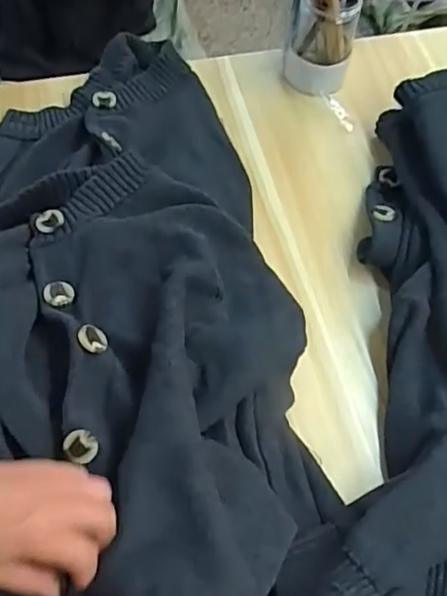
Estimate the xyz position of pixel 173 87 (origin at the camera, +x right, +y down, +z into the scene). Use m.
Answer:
(-0.064, -0.266, 0.739)

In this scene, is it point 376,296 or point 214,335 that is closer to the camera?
point 214,335

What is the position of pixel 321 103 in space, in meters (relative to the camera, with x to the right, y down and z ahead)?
(0.129, -0.255, 0.763)

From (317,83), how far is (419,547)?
58.1 cm

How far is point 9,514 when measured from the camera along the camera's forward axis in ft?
1.218

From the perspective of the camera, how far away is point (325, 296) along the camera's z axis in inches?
25.07

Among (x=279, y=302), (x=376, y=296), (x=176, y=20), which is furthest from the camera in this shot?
(x=176, y=20)

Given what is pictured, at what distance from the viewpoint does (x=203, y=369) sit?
495 mm

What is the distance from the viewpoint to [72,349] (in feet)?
1.550

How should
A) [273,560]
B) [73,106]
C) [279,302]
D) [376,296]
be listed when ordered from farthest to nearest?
[73,106] > [376,296] > [279,302] > [273,560]

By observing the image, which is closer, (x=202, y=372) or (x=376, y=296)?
(x=202, y=372)

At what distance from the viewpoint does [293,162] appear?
2.432 ft

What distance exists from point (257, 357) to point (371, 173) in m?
0.320

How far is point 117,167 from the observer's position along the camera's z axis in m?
0.594

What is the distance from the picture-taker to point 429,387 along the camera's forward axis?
21.06 inches

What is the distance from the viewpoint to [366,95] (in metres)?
0.943

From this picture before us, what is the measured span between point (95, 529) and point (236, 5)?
6.578 feet

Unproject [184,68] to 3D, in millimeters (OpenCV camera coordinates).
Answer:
(-50, -291, 740)

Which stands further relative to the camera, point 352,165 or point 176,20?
point 176,20

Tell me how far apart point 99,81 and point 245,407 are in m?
0.470

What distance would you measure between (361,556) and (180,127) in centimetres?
51.0

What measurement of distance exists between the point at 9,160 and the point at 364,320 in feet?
1.478

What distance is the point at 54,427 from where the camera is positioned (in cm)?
45.2
